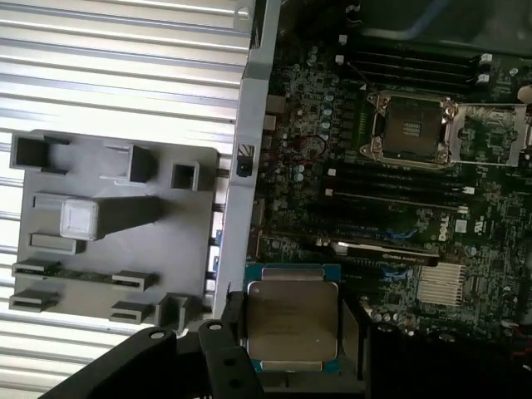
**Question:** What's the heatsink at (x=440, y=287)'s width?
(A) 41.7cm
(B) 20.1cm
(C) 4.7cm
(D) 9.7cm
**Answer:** (C)

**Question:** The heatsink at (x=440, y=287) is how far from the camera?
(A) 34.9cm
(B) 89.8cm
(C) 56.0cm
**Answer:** (A)

